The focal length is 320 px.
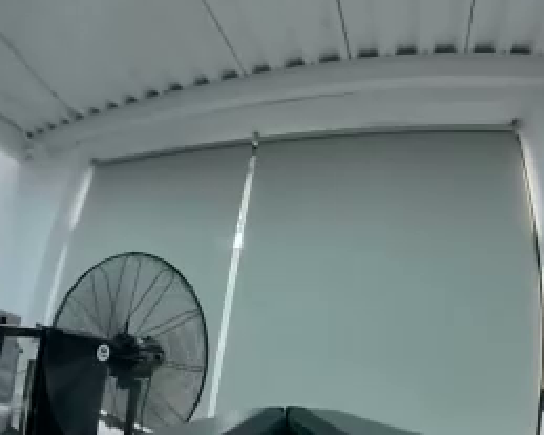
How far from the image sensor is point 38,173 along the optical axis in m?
3.278

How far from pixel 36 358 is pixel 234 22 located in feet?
7.550

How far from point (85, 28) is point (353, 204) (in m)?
2.312

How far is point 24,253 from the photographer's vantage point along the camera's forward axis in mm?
2831

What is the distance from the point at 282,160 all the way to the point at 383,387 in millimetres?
1661

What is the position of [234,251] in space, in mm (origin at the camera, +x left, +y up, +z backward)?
(262, -230, -2172)

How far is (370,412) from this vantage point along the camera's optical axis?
4.865 feet

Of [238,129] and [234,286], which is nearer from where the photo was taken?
[234,286]

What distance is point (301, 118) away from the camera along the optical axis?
2302 millimetres

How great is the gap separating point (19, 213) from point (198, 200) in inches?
94.30

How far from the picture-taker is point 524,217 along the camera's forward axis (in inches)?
63.99

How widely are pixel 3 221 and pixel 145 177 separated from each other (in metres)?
2.159

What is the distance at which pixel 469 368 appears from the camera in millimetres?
1410

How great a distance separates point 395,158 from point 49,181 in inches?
135.29

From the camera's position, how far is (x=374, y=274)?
1.793 meters

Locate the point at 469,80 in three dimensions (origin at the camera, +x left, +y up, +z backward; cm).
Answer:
(-127.3, 92.3, -182.0)

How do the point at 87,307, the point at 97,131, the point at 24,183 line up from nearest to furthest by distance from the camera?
the point at 87,307, the point at 97,131, the point at 24,183

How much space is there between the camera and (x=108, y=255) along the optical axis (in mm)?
2609

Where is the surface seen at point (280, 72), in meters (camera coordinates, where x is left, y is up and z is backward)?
(-0.057, 1.083, -2.294)

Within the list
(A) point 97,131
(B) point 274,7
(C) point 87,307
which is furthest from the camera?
(A) point 97,131

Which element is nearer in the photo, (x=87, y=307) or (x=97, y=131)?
(x=87, y=307)

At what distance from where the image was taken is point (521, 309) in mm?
1434

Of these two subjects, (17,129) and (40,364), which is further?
(17,129)
